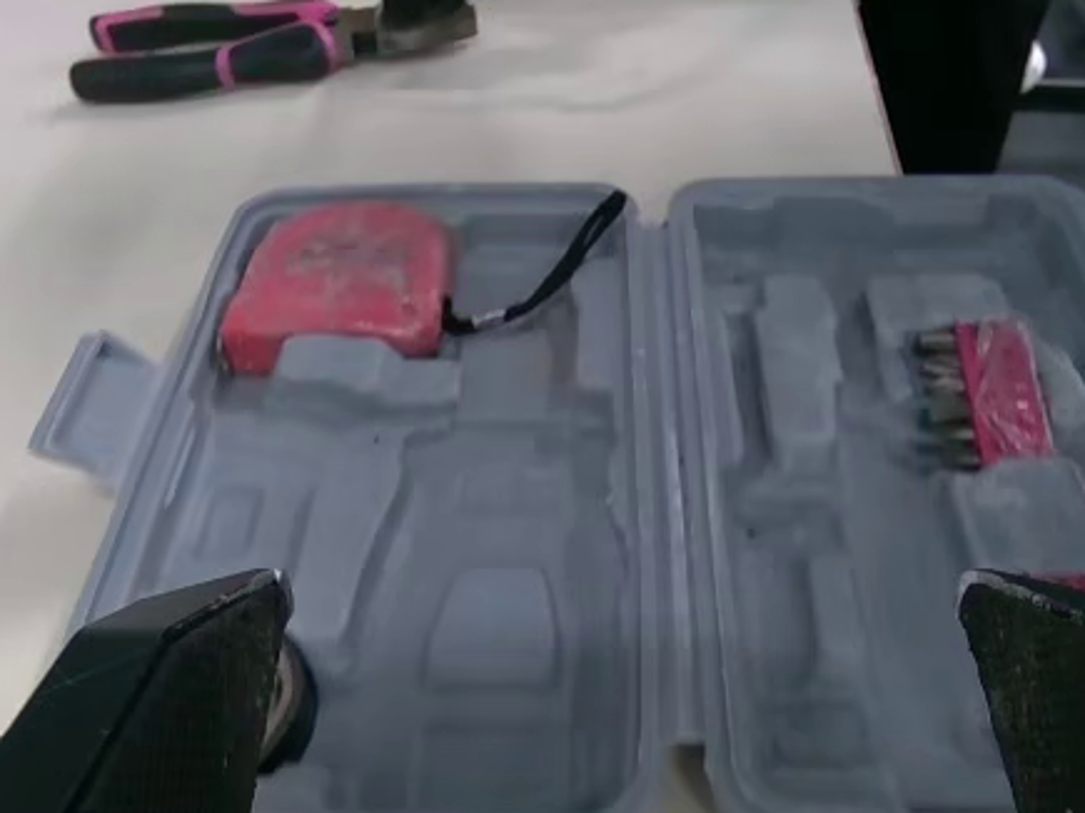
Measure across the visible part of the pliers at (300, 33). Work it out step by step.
Real size ≈ 15.4 cm
Endpoints: (75, 64), (473, 11)
Size in pixels = √((473 − 75)² + (64 − 11)²) = 402 px
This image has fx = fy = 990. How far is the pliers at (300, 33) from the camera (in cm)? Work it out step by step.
Depth = focal length × real size / size in pixels = 990 × 15.4 / 402 = 37.9 cm
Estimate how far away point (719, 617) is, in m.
0.196
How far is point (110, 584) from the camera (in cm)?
21.6
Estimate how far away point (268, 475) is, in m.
0.244
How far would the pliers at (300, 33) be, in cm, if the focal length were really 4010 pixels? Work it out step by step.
Depth = focal length × real size / size in pixels = 4010 × 15.4 / 402 = 153.6 cm
